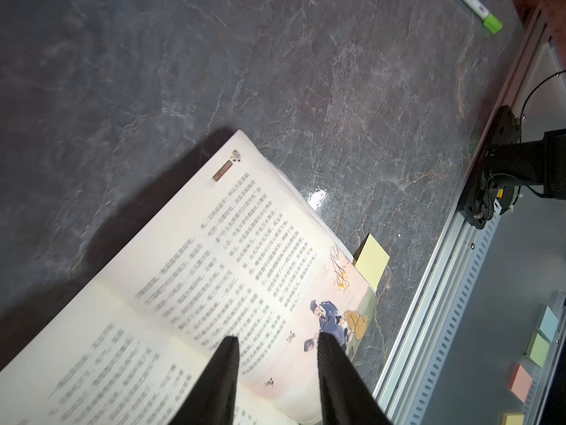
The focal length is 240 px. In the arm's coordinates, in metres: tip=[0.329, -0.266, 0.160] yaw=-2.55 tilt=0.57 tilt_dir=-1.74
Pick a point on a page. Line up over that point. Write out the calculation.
Page: pixel (228, 266)
Spot straight below the gripper: (223, 265)
Gap right in the image ≈ 0.005 m
Gap up in the image ≈ -0.002 m
Image right, in the arm's axes = (cos(yaw), sin(yaw)) = (cos(-2.55), sin(-2.55)) = (-0.830, -0.558)
Image up, in the arm's axes = (-sin(yaw), cos(yaw)) = (0.558, -0.830)
Move = gap right · image right + gap up · image up = 0.005 · (-0.830, -0.558) + (-0.002) · (0.558, -0.830) = (-0.005, -0.001) m
Target = tip + move = (0.329, -0.266) + (-0.005, -0.001) = (0.324, -0.267) m
Length of the move = √((-0.005)² + (-0.001)²) = 0.005 m
Already lined up (within 0.02 m)? 0.005 < 0.02, so yes
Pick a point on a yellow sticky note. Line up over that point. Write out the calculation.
Yellow sticky note: pixel (371, 261)
Spot straight below the gripper: (223, 265)
Gap right in the image ≈ 0.197 m
Gap up in the image ≈ -0.026 m
Image right, in the arm's axes = (cos(yaw), sin(yaw)) = (cos(-2.55), sin(-2.55)) = (-0.830, -0.558)
Image up, in the arm's axes = (-sin(yaw), cos(yaw)) = (0.558, -0.830)
Move = gap right · image right + gap up · image up = 0.197 · (-0.830, -0.558) + (-0.026) · (0.558, -0.830) = (-0.178, -0.088) m
Target = tip + move = (0.329, -0.266) + (-0.178, -0.088) = (0.151, -0.354) m
Length of the move = √((-0.178)² + (-0.088)²) = 0.199 m
Already lined up (within 0.02 m)? 0.199 ≥ 0.02, so no
